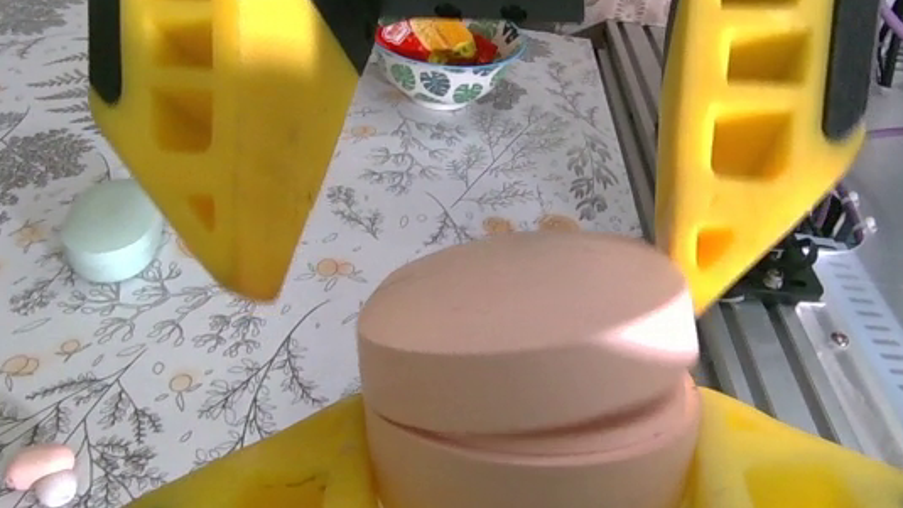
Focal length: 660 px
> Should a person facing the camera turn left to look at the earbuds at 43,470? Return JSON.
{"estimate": "no"}
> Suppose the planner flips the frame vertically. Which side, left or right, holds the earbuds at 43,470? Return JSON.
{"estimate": "left"}
